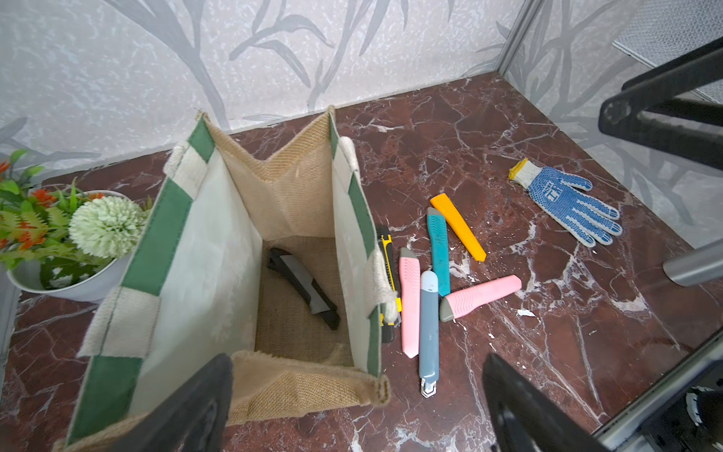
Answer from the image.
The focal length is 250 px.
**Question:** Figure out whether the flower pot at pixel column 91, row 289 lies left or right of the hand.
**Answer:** Left, no doubt.

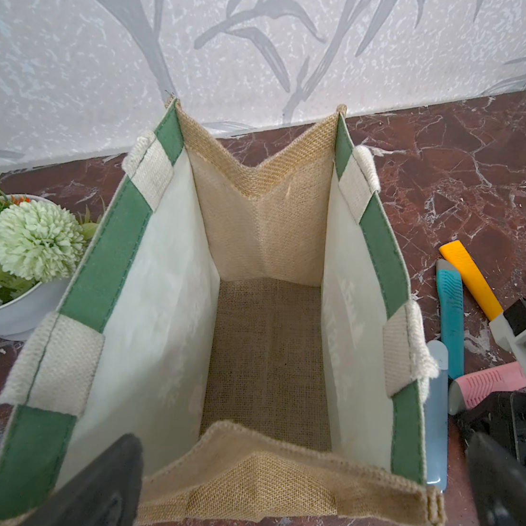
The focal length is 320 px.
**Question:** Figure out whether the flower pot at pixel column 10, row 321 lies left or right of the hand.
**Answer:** Left, no doubt.

